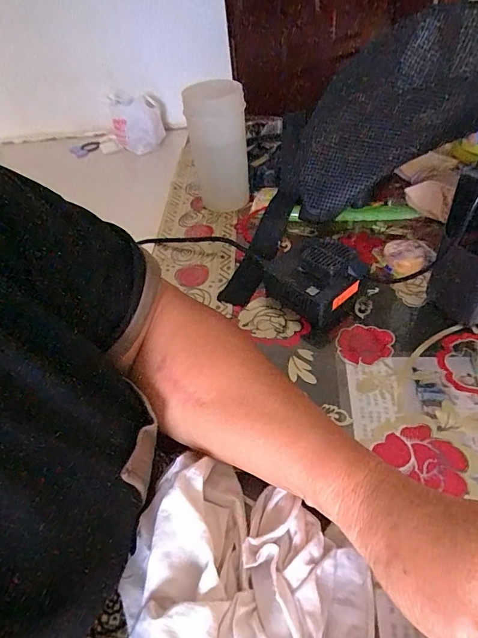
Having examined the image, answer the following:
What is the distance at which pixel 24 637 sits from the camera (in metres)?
0.228

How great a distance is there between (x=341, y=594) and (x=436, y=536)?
9.7 centimetres

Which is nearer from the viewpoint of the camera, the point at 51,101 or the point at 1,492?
the point at 1,492

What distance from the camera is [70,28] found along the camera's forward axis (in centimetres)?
167.0

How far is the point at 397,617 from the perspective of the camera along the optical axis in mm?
226

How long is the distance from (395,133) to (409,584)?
0.554 m

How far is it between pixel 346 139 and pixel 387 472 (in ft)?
1.782

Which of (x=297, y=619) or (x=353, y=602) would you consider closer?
(x=297, y=619)

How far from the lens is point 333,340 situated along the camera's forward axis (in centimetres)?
36.2

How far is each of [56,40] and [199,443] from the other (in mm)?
2045

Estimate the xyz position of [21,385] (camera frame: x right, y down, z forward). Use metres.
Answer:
(-0.143, 0.044, 0.270)

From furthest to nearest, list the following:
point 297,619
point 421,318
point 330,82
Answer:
point 330,82, point 421,318, point 297,619

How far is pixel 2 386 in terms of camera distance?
266 millimetres

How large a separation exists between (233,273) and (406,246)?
7.18 inches

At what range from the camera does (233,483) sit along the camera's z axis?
0.919ft

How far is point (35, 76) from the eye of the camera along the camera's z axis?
1.801m

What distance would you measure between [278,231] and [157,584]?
1.217 ft

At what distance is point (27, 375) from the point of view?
271 millimetres

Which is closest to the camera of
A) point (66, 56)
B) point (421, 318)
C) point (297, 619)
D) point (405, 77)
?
point (297, 619)

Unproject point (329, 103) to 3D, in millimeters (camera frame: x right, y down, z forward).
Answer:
(128, -302, 573)

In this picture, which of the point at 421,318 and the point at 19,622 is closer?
the point at 19,622

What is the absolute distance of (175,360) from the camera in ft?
0.902

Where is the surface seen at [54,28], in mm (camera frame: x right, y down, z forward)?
(-768, -1208, 1701)
